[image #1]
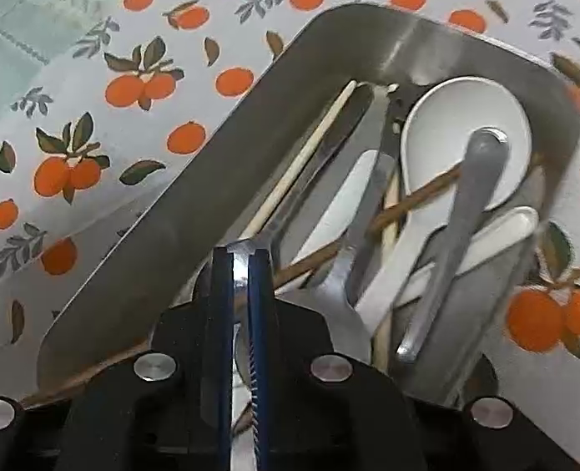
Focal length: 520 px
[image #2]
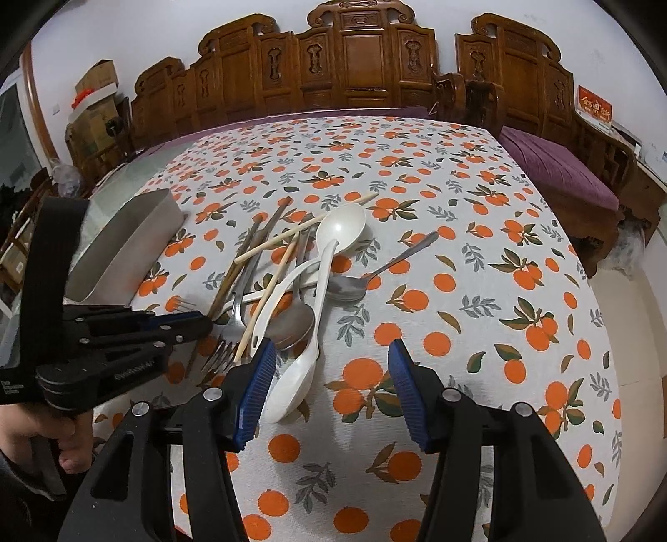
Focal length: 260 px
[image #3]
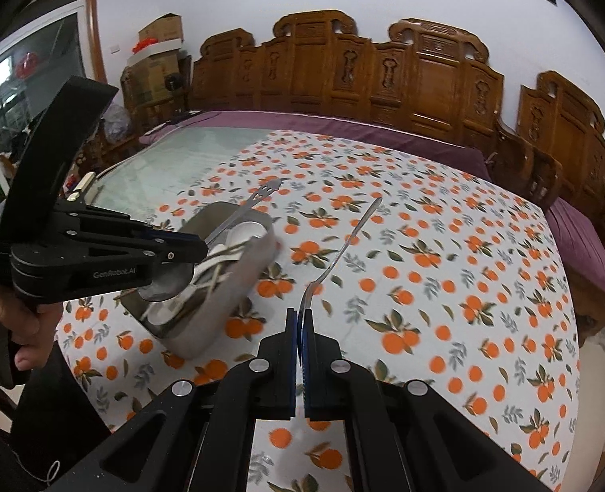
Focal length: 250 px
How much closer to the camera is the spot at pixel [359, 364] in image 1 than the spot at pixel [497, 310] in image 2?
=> 100 mm
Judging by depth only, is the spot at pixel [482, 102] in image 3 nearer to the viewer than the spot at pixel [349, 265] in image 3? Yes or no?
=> no
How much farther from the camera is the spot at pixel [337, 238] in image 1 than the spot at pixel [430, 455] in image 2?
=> 82 mm
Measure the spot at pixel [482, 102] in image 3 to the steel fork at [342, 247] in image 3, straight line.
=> 1158 mm
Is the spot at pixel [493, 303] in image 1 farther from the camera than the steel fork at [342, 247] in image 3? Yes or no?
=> no
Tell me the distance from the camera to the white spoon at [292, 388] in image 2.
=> 159 mm
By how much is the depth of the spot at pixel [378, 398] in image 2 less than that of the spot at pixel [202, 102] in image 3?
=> 1443 mm
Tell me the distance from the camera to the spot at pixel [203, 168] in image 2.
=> 465 mm
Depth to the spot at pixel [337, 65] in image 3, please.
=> 1066 mm
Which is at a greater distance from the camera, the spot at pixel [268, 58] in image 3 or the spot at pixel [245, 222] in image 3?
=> the spot at pixel [268, 58] in image 3
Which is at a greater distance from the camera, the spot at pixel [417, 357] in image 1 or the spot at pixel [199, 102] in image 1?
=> the spot at pixel [199, 102] in image 1
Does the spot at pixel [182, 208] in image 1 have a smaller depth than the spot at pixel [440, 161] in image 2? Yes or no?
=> yes
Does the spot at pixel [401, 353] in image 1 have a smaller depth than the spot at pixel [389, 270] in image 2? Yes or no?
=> yes
